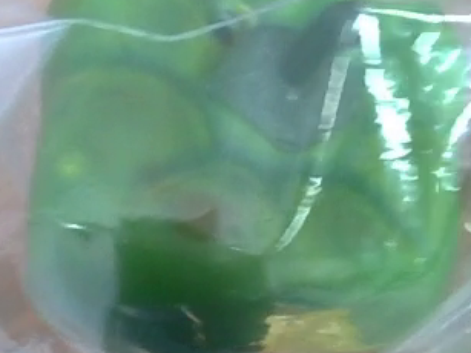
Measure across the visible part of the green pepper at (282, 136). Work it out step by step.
Real span ≈ 10.4 cm
Edge pixels: (42, 125), (453, 144)
Apparent span = √((453 − 42)² + (144 − 125)²) = 411 px
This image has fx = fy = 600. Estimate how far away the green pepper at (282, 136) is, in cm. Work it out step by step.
Depth = focal length × real span ÷ apparent span = 600 × 10.4 ÷ 411 = 15.2 cm
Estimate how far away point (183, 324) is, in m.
0.13
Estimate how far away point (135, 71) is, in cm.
14.3
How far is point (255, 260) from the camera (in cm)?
14.2
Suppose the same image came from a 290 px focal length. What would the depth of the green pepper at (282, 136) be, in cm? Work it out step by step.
Depth = focal length × real span ÷ apparent span = 290 × 10.4 ÷ 411 = 7.3 cm
